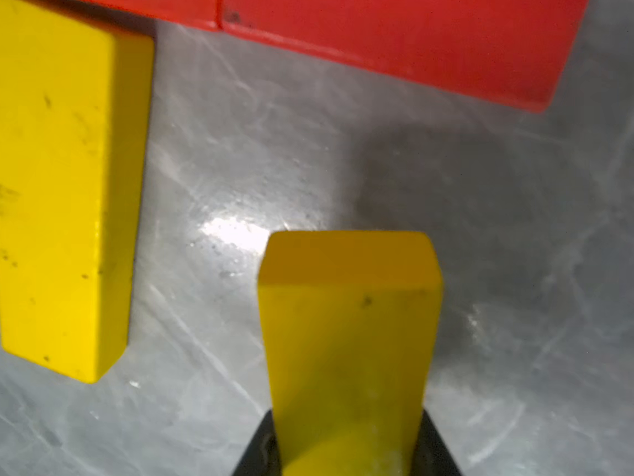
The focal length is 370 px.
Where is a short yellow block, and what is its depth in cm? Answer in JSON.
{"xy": [66, 69], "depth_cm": 7.7}
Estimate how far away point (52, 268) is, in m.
0.097
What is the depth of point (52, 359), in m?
0.108
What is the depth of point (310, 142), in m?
0.088
